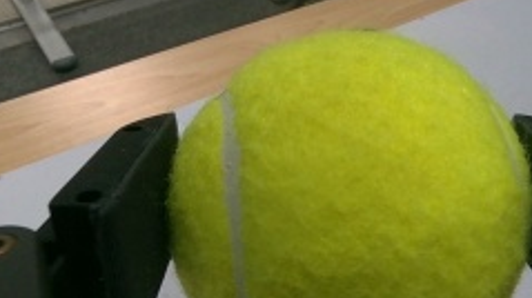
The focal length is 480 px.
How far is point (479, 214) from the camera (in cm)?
8.0
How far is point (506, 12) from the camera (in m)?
0.516
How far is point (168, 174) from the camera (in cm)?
9.9
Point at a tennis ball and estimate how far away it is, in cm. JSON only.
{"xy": [352, 194], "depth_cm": 7.6}
